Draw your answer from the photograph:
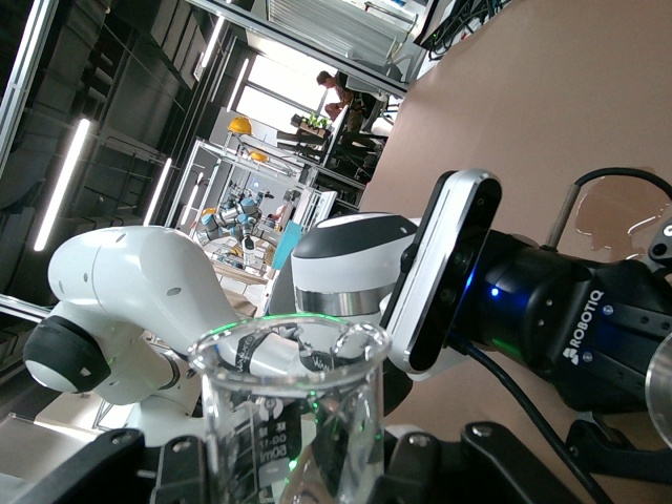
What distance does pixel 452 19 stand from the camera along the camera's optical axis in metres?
1.066

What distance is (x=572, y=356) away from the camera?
17.7 centimetres

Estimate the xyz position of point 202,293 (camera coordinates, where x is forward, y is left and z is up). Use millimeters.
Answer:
(411, 138, -40)

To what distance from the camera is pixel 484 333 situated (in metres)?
0.198

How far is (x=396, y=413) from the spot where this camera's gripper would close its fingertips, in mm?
517

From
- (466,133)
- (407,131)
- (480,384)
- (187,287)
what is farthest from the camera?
(407,131)

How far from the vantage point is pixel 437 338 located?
0.585ft

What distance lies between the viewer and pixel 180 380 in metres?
0.733

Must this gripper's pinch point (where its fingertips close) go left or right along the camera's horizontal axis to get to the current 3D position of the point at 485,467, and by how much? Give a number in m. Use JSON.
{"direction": "right", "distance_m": 0.045}

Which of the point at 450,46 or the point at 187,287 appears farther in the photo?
the point at 450,46

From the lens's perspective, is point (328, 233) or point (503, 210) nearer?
point (328, 233)

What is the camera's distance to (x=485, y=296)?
0.191m

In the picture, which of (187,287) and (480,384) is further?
(480,384)

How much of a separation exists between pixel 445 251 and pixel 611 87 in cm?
40.7

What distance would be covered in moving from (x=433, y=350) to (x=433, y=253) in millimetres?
42

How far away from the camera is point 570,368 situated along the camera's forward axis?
0.178m

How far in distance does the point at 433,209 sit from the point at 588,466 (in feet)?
0.466

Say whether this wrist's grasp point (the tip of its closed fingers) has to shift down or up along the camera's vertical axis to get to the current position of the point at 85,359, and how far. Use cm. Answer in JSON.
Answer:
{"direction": "down", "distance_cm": 6.0}

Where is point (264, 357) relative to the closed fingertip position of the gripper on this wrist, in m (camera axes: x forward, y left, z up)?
(-0.043, 0.011, 0.029)

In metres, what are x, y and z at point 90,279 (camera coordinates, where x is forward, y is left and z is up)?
(0.419, 0.257, -0.027)

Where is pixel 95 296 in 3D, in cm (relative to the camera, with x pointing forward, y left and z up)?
(42.4, 25.6, -4.5)

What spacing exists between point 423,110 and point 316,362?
44.07 inches

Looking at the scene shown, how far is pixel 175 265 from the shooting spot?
407mm

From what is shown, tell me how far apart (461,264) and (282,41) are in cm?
138.0

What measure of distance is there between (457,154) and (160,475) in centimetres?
78.6

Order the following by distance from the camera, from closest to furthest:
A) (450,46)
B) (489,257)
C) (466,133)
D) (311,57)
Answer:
(489,257), (466,133), (450,46), (311,57)

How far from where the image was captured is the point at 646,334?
15.7 cm
